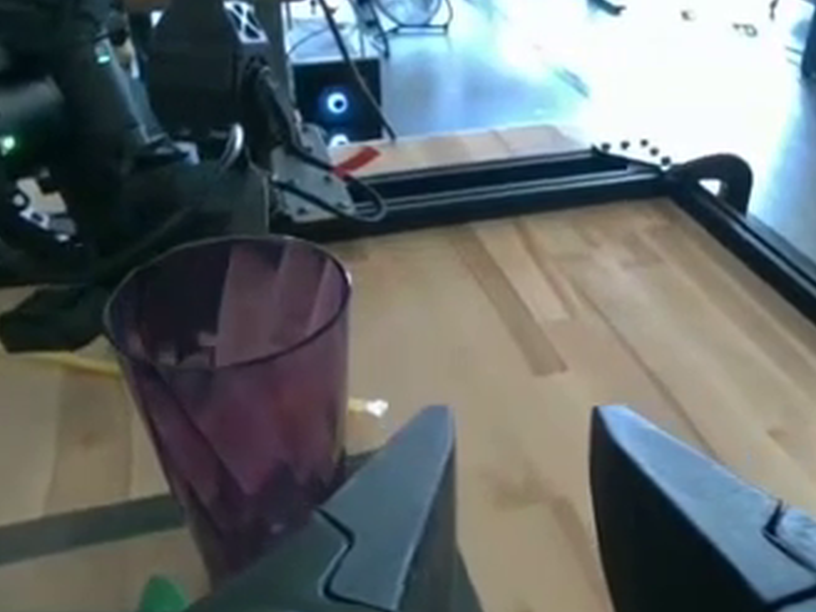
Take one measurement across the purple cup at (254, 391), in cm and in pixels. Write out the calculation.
Actual size ≈ 7.6 cm
Edges: (150, 434), (346, 354)
Size in the image = √((346 - 150)² + (434 - 354)²) = 212 px
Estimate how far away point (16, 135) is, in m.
0.361
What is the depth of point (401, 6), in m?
3.846
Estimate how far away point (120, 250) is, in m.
0.424
